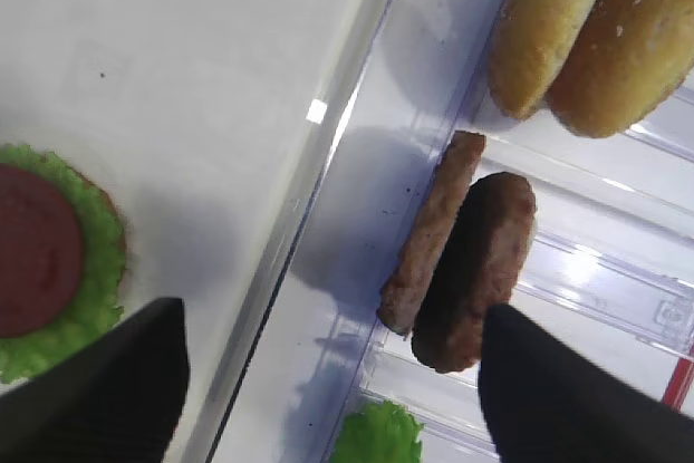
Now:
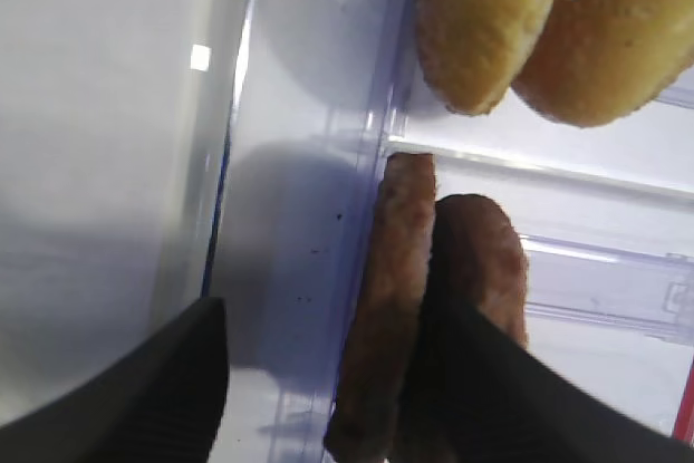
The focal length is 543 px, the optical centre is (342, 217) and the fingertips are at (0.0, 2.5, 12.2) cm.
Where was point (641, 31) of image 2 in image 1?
[633, 71]
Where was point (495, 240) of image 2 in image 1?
[520, 190]
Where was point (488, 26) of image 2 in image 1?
[533, 50]
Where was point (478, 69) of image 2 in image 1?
[524, 79]
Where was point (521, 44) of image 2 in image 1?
[553, 64]
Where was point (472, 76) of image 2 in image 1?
[520, 84]
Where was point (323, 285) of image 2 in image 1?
[385, 239]
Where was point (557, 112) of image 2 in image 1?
[576, 123]
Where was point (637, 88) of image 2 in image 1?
[629, 110]
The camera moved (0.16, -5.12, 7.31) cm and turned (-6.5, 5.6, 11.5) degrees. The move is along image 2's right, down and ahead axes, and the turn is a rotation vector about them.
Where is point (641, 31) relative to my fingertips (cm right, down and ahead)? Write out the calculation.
Same point in image 1: (633, 71)
Lens distortion: small
With the camera's turn undone = (633, 71) rotated by (6.5, -5.6, -11.5) degrees = (539, -40)
Disparity in x = 539 − 641 = -102 px
Pixels from centre = 539 − 342 = 197 px
Depth = (focal length × move right − pixels from centre × move ahead) / disparity = (543 × 0.16 − 197 × 7.31) / (-102) = (86.88 − 1440.07) / (-102) = -1353.19 / (-102) = 13.3 cm
Right of the camera = (x − centre x) × depth / focal length = (641 − 342) × 13.3 / 543 = 7.3 cm
Down from the camera = (y − centre y) × depth / focal length = (31 − 217) × 13.3 / 543 = -4.6 cm
Offset = (right, down, depth) − fingertips = (7.3, -4.6, 13.3) − (0.0, 2.5, 12.2) = (7.3, -7.1, 1.1) cm
Is that point where the fingertips would close? no
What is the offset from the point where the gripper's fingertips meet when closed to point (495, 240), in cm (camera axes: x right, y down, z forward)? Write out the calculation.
Same point in image 1: (520, 190)
Lens distortion: small
With the camera's turn undone = (520, 190) rotated by (6.5, -5.6, -11.5) degrees = (451, 100)
Disparity in y = 100 − 240 = -140 px
Pixels from centre = 100 − 217 = -117 px
Depth = (focal length × move down − pixels from centre × move ahead) / disparity = (543 × (-5.12) − (-117) × 7.31) / (-140) = (-2780.16 − (-855.27)) / (-140) = -1924.89 / (-140) = 13.7 cm
Right of the camera = (x − centre x) × depth / focal length = (495 − 342) × 13.7 / 543 = 3.9 cm
Down from the camera = (y − centre y) × depth / focal length = (240 − 217) × 13.7 / 543 = 0.6 cm
Offset = (right, down, depth) − fingertips = (3.9, 0.6, 13.7) − (0.0, 2.5, 12.2) = (3.9, -1.9, 1.5) cm
Is that point where the fingertips would close? no
